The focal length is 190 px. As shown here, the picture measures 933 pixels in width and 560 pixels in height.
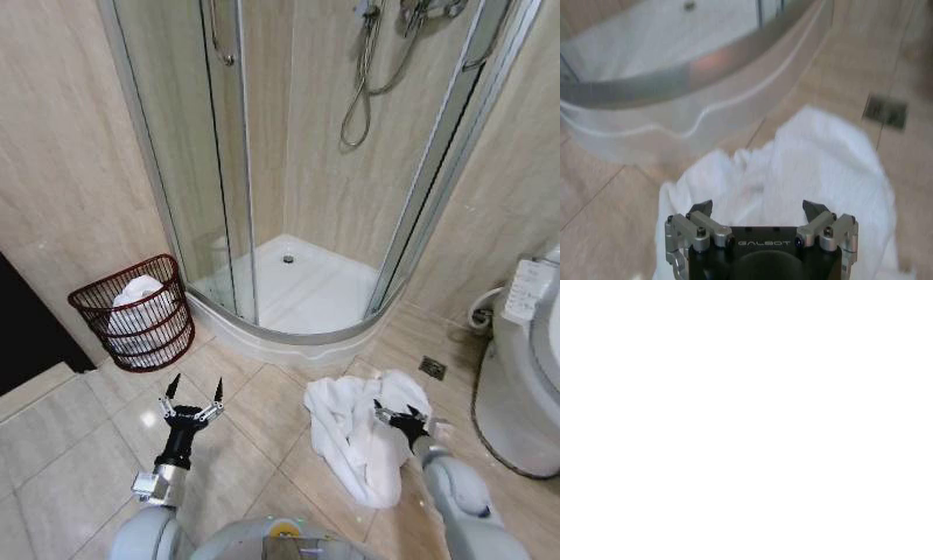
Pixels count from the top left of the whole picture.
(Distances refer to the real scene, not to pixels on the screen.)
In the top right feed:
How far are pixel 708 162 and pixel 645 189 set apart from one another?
0.743ft

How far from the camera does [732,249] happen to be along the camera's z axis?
127mm

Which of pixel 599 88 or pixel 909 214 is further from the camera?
pixel 599 88

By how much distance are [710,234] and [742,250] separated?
0.025m

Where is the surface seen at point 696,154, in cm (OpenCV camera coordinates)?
(-15.2, 2.7, 54.8)

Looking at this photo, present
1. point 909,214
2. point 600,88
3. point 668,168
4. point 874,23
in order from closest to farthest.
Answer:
point 909,214
point 600,88
point 668,168
point 874,23

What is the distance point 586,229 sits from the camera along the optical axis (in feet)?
1.529

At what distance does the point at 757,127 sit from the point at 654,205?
1.074ft

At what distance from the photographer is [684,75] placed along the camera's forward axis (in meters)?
0.427

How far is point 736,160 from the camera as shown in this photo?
1.338 feet

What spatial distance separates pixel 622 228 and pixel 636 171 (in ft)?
0.428

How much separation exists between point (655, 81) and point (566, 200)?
0.389m

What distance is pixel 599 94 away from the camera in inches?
17.58

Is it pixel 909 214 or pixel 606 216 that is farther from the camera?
pixel 606 216

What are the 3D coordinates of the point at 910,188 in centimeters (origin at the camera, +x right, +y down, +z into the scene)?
(37.0, 7.9, 42.3)

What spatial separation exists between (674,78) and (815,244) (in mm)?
399

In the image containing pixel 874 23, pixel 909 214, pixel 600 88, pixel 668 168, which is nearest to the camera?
pixel 909 214

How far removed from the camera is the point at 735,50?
1.474ft

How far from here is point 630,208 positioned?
48.6cm

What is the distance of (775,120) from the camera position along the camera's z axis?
0.586 meters

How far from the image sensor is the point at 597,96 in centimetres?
44.9

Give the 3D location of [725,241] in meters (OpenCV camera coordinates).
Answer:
(-0.016, 0.050, 0.126)

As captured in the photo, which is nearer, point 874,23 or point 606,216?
point 606,216
